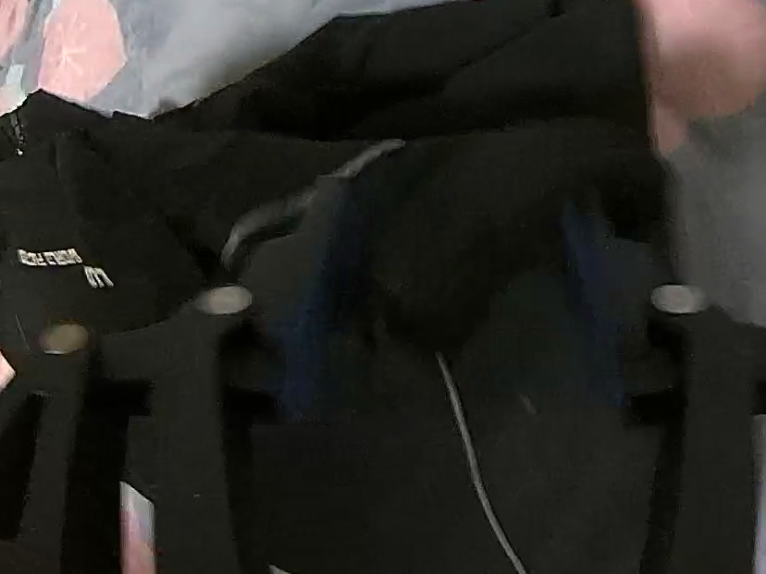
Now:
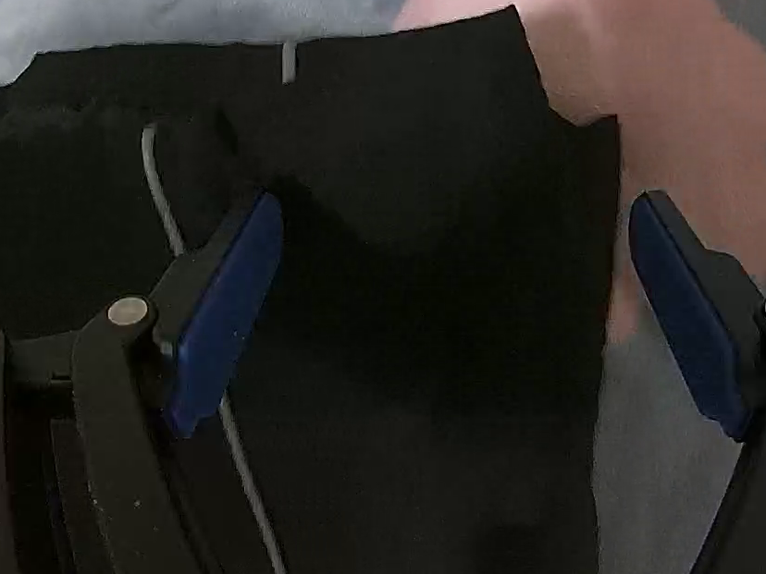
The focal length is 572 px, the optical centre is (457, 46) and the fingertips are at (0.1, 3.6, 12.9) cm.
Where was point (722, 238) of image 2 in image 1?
[727, 63]
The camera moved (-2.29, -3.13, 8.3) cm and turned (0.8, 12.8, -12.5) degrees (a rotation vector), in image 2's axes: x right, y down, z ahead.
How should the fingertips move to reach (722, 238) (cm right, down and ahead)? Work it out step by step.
In image 1: (727, 63)
Lens distortion: large, but it mostly cancels out here
With the camera's turn undone = (727, 63) rotated by (-0.8, -12.8, 12.5) degrees = (575, 110)
Shift in x = 575 - 722 = -147 px
Pixels from centre = 575 - 457 = 118 px
Depth = (focal length × move right - pixels from centre × move ahead) / shift = (572 × (-2.29) - 118 × 8.3) / (-147) = (-1309.88 - 979.4) / (-147) = -2289.28 / (-147) = 15.6 cm
Right of the camera ≈ 8.2 cm
Down from the camera ≈ 5.9 cm
Offset = (right, down, depth) - fingertips = (8.2, 5.9, 15.6) - (0.1, 3.6, 12.9) = (8.1, 2.3, 2.7) cm
Between the fingers? no
